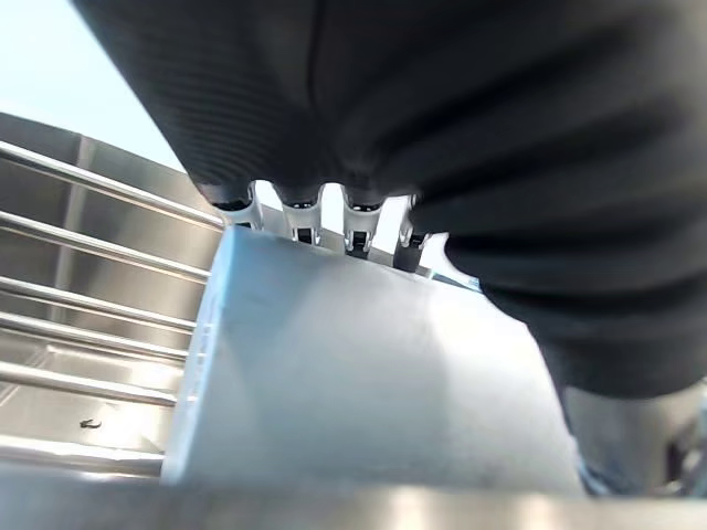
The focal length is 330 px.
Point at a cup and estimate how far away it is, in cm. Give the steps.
Location: (365, 375)
Edges: (371, 479), (377, 265)
Size in pixels = sqrt((377 - 371)**2 + (479 - 265)**2) = 214 px
Real size ~ 5.9 cm
Distance from the camera = focal length * real size / size in pixels = 330 * 5.9 / 214 = 9.1 cm
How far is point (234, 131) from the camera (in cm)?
7.3
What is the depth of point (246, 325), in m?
0.08
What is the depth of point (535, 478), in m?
0.09
